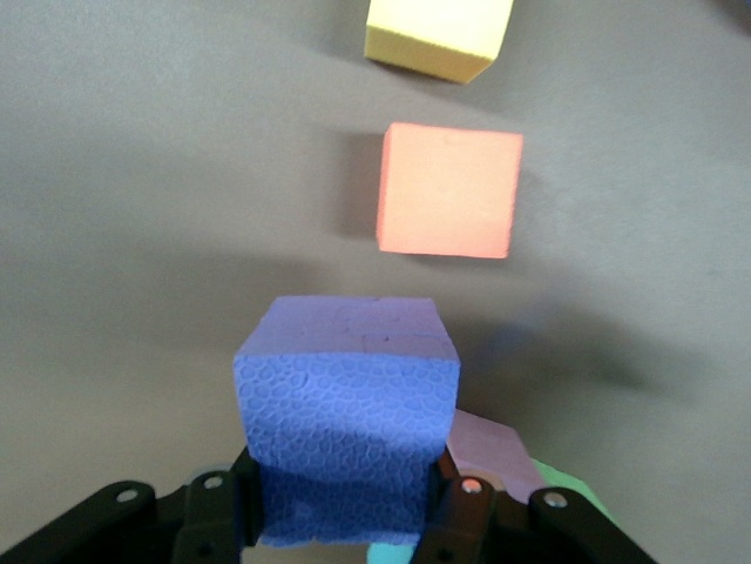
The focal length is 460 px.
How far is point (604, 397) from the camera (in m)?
0.316
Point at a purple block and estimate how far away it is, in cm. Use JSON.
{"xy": [347, 381], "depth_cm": 11.7}
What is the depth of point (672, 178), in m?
0.281
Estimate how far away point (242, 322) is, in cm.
28.7
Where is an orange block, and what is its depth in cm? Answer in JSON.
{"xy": [447, 199], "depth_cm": 21.8}
